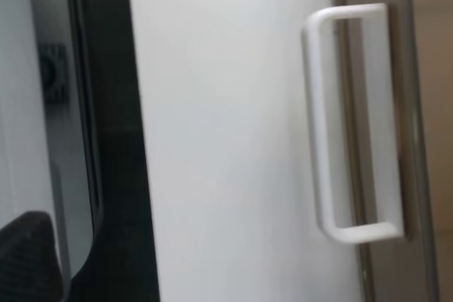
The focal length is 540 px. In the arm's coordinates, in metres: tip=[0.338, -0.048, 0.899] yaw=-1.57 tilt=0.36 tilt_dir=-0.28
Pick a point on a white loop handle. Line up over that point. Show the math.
White loop handle: pixel (351, 125)
Going straight down, the gripper lands at: (207, 131)
Offset right in the picture ≈ 0.074 m
Offset up in the picture ≈ 0.005 m
Picture right, in the arm's axes = (cos(yaw), sin(yaw)) = (cos(-1.57), sin(-1.57)) = (0.001, -1.000)
Picture up, in the arm's axes = (-sin(yaw), cos(yaw)) = (1.000, 0.001)
Move = offset right × picture right + offset up × picture up = 0.074 × (0.001, -1.000) + 0.005 × (1.000, 0.001) = (0.005, -0.074) m
New position = tip + move = (0.338, -0.048) + (0.005, -0.074) = (0.343, -0.122) m
Distance to move = √(0.005² + (-0.074)²) = 0.074 m
Lined up already (within 0.02 m)? 0.074 ≥ 0.02, so no
